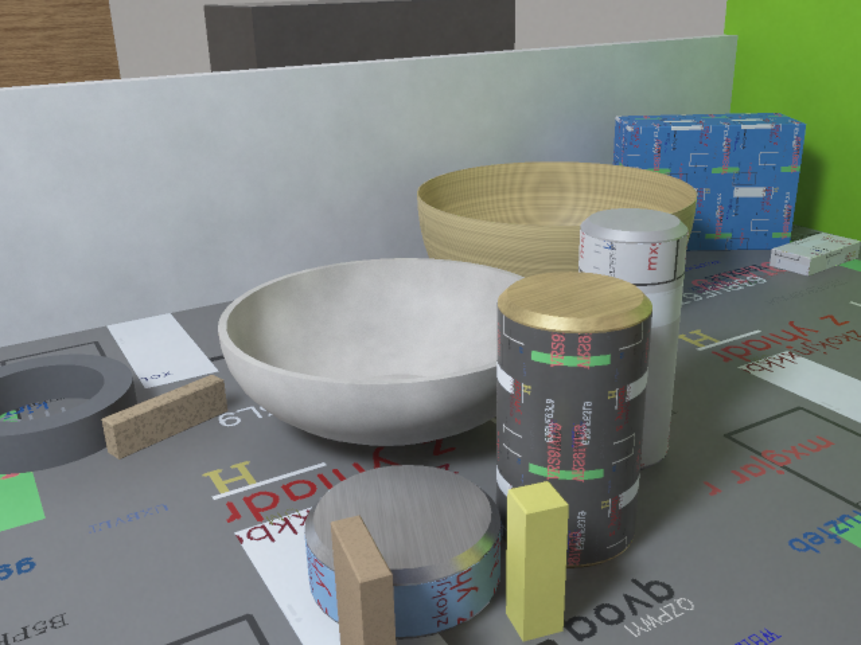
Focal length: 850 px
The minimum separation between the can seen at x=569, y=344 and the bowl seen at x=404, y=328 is 1.8 centimetres.
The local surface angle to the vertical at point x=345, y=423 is 28 deg.
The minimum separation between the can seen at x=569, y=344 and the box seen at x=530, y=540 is 2.3 centimetres.
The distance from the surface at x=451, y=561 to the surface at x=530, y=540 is 3.5 centimetres.
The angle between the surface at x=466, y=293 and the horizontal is 71 deg.
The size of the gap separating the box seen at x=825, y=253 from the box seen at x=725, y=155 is 1.8 centimetres.
